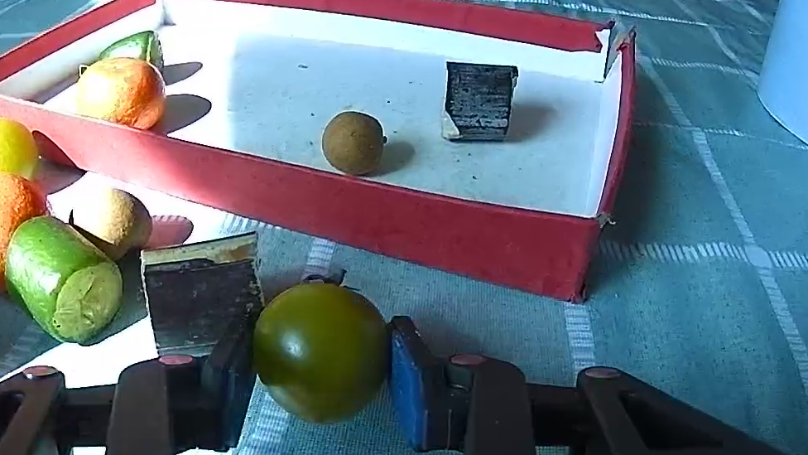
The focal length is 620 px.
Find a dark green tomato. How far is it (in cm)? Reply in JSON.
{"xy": [320, 350], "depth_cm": 12.5}
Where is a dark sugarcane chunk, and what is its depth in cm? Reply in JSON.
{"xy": [480, 101], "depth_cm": 26.1}
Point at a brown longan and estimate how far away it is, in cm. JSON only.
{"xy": [353, 142], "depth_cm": 25.0}
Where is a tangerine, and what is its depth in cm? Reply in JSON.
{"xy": [122, 93], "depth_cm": 27.5}
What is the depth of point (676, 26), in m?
0.438
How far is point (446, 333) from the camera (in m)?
0.190
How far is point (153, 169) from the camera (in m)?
0.246
